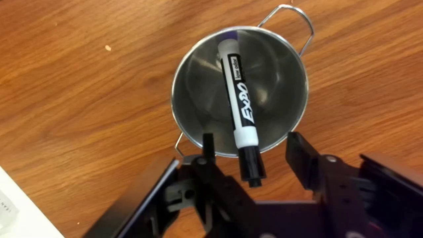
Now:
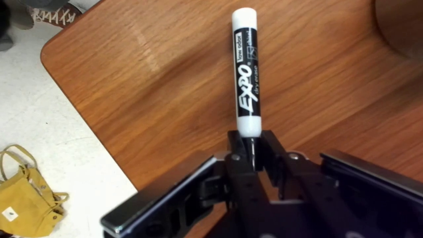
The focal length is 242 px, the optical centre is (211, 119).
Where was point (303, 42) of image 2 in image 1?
[126, 86]
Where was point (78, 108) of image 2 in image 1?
out of view
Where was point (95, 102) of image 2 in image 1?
out of view
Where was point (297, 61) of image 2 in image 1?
[122, 100]
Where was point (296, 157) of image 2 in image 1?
on the gripper
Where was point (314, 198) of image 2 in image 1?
on the gripper
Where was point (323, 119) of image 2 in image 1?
[143, 144]
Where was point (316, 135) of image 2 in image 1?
[138, 154]
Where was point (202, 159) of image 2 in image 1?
on the gripper
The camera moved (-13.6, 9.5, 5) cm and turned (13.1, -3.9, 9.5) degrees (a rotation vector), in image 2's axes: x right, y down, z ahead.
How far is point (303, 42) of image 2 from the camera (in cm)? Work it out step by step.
Same point in image 1: (126, 86)
Lens distortion: small
Corrected for the turn = (126, 86) rotated by (-13.1, 3.9, -9.5) degrees = (144, 154)
Parallax in x = 144 − 303 = -159 px
Pixels from centre = 144 − 211 = -67 px
Depth = (focal length × move right − pixels from centre × move ahead) / parallax = (242 × (-13.6) − (-67) × 5) / (-159) = (-3291.2 − (-335)) / (-159) = -2956.2 / (-159) = 18.6 cm
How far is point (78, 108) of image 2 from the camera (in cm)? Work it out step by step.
Same point in image 1: out of view, so can't triangulate
Depth by eye ≈ 20.8 cm
